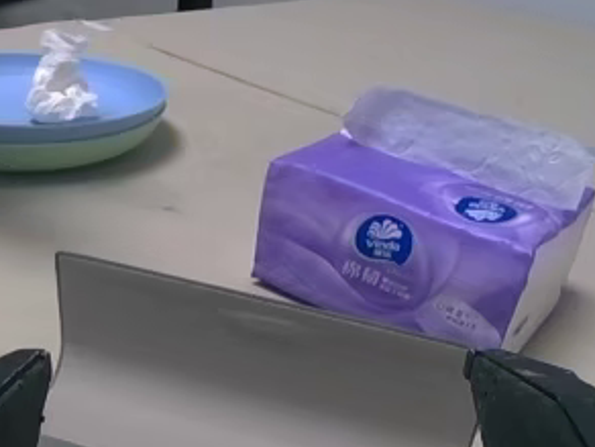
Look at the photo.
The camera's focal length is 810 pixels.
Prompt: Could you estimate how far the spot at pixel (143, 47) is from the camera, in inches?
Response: Roughly 31 in.

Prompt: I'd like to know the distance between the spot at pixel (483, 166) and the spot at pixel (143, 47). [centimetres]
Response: ~51 cm

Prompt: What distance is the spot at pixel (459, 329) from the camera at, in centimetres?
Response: 33 cm or so.

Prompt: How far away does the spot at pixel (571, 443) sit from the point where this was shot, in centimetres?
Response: Maybe 10 cm.

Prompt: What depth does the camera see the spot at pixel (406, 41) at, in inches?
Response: Roughly 38 in from the viewpoint.

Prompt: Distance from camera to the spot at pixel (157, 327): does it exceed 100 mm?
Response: yes

